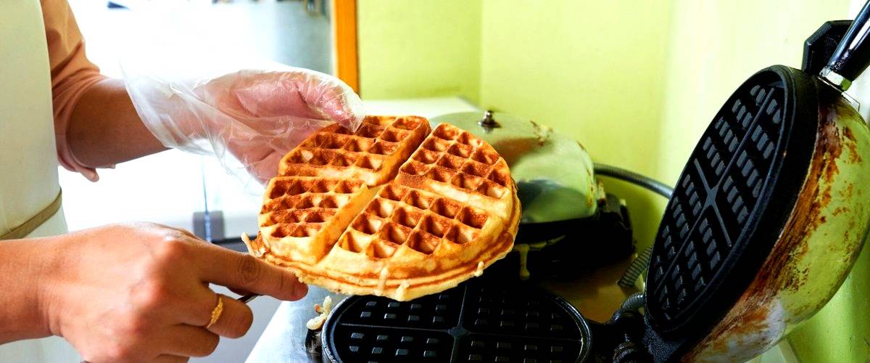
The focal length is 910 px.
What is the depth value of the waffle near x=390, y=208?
about 68.8 cm
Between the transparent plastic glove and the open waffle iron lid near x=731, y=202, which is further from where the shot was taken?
the transparent plastic glove
